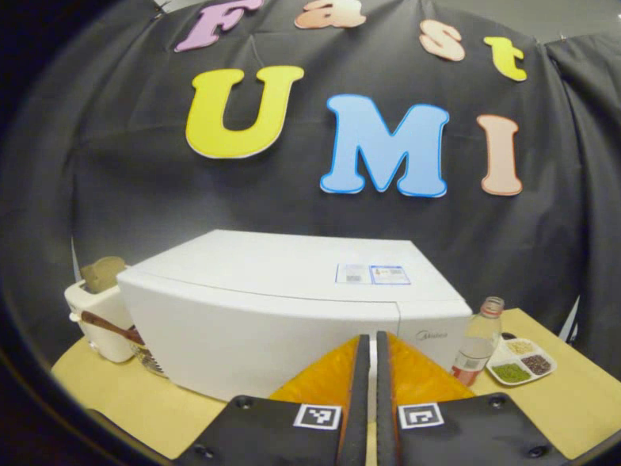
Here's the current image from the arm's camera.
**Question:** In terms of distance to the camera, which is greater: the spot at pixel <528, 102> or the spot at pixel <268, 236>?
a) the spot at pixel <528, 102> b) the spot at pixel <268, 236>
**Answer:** a

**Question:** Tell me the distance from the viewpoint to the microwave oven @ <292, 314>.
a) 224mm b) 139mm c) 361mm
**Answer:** a

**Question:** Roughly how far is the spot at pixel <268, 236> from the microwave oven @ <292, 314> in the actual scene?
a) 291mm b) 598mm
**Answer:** a

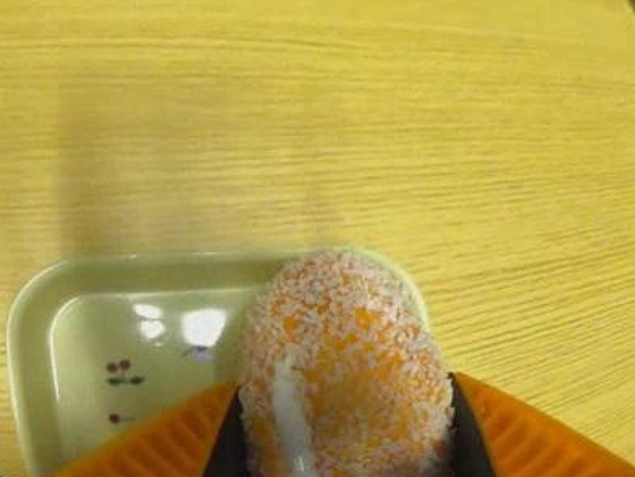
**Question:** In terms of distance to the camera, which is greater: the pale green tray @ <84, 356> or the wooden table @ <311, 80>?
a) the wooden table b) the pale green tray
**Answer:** a

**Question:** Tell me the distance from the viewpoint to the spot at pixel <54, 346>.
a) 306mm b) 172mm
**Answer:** b

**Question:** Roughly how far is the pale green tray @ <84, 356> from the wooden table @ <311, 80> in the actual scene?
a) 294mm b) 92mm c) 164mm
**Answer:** c

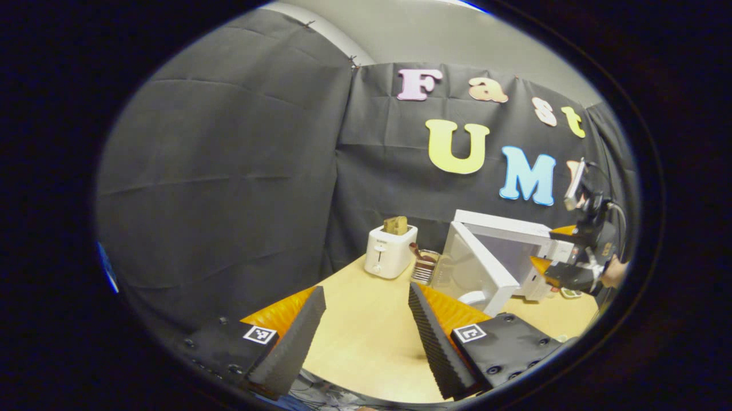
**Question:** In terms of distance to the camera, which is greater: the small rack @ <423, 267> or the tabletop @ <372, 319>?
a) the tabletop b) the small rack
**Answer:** b

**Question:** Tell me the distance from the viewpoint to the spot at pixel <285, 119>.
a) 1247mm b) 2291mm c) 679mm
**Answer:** c

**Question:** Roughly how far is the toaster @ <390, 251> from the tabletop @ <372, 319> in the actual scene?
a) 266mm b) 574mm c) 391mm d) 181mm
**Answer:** a

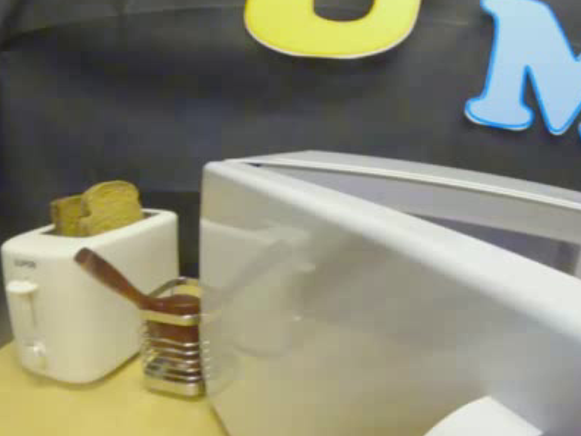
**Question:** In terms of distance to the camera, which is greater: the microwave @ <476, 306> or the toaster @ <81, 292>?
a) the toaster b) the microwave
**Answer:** a

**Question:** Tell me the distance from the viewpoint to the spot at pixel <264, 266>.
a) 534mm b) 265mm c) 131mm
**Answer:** b

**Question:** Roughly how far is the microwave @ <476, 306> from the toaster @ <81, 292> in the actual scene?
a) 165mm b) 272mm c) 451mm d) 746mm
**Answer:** c

